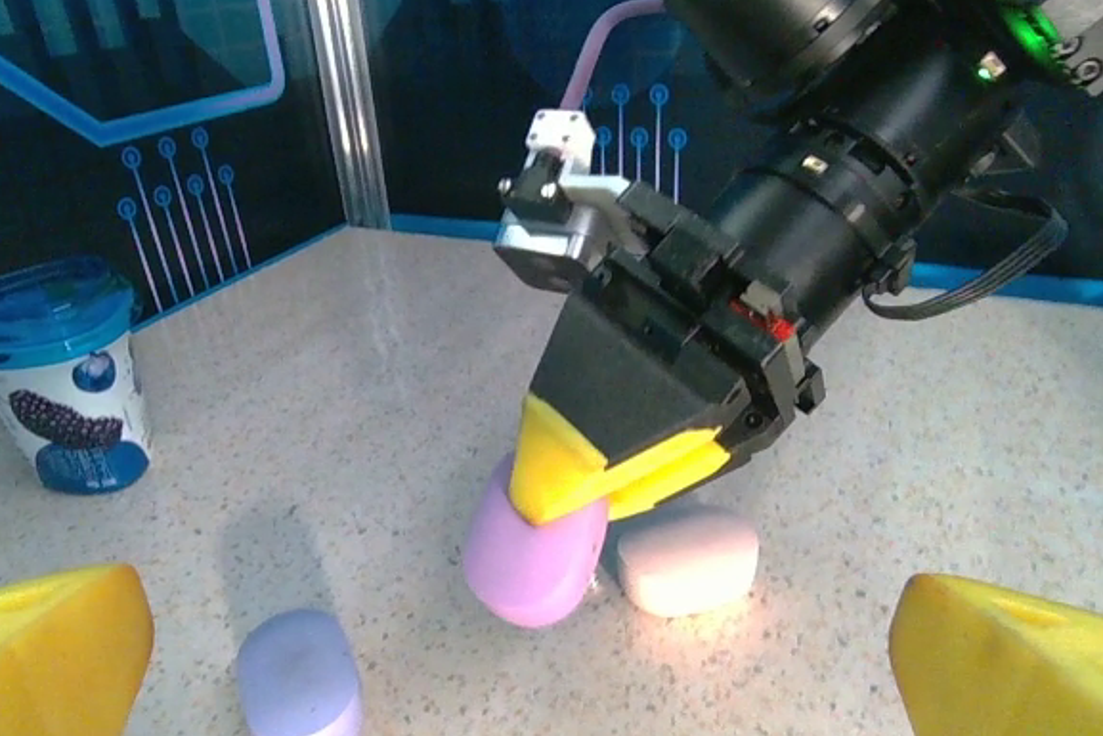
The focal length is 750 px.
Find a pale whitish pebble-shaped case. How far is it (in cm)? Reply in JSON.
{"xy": [683, 561], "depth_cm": 29.9}
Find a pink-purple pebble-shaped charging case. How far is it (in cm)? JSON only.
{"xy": [530, 553], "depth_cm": 23.7}
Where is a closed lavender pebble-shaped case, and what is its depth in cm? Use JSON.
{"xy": [301, 689], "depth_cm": 25.5}
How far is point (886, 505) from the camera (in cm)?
35.1
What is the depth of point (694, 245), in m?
0.21
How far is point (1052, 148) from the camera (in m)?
0.55
